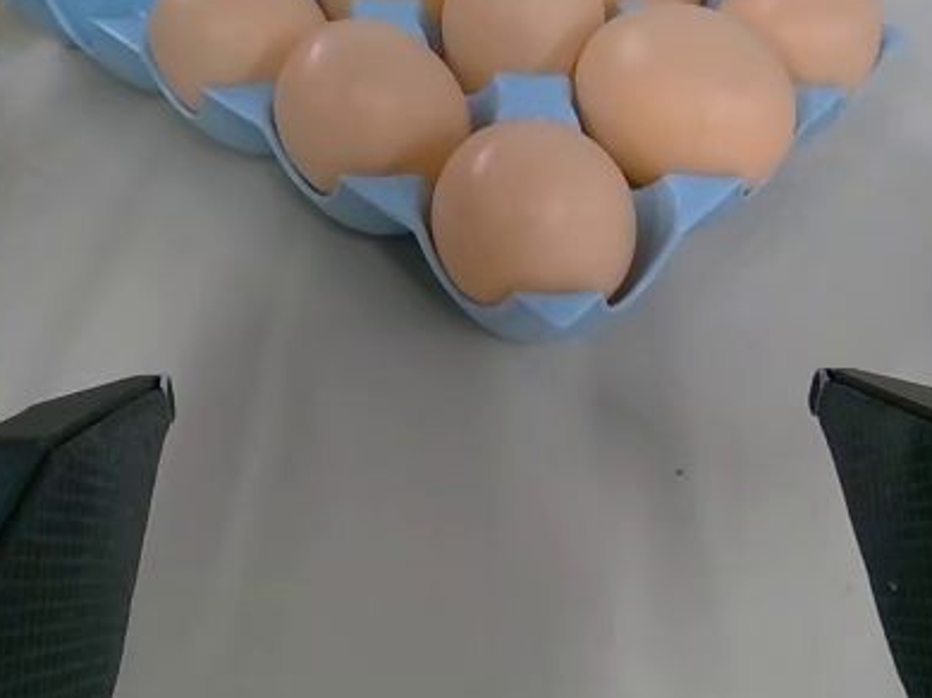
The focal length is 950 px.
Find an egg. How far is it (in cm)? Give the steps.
Location: (529, 199)
Opposite edges: (431, 212), (634, 212)
Apparent size = 634 - 431 = 203 px
Real size ~ 4.0 cm
Depth = focal length * real size / apparent size = 950 * 4.0 / 203 = 18.7 cm
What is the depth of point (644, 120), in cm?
20.3
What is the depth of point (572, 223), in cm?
17.9
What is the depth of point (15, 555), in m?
0.065
